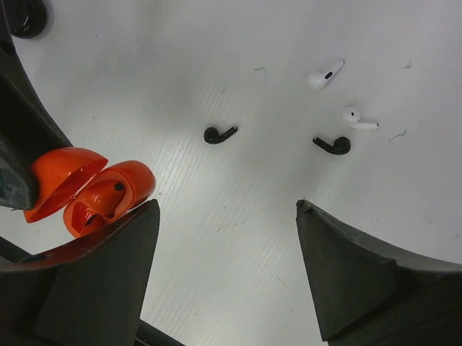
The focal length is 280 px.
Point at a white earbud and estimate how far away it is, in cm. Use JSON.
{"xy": [318, 79], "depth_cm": 24.1}
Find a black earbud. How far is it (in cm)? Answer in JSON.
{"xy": [342, 144], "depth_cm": 24.7}
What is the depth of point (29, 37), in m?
0.283
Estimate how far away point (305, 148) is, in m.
0.261
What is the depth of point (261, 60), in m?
0.255
